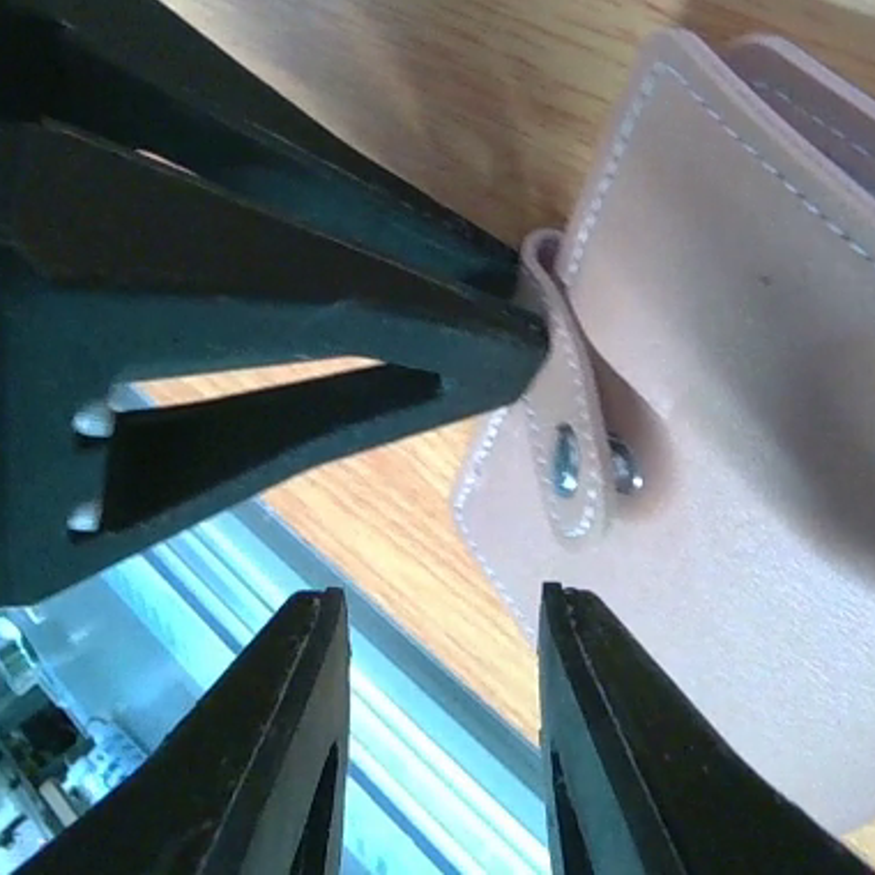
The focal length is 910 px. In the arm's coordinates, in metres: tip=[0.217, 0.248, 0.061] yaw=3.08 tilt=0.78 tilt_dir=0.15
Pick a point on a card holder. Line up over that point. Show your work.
Card holder: pixel (846, 431)
Going straight down, the gripper lands at: (629, 473)
Offset right in the picture: about 0.023 m
Offset up in the picture: about 0.019 m
Picture right, in the arm's axes = (cos(yaw), sin(yaw)) = (cos(3.08), sin(3.08)) = (-0.998, 0.062)
Picture up, in the arm's axes = (-sin(yaw), cos(yaw)) = (-0.062, -0.998)
Move = offset right * picture right + offset up * picture up = 0.023 * (-0.998, 0.062) + 0.019 * (-0.062, -0.998) = (-0.024, -0.018) m
Target = tip + move = (0.217, 0.248) + (-0.024, -0.018) = (0.193, 0.230) m
Length of the move = sqrt((-0.024)^2 + (-0.018)^2) = 0.030 m
Lined up before the move (within 0.02 m)? 0.030 >= 0.02, so no
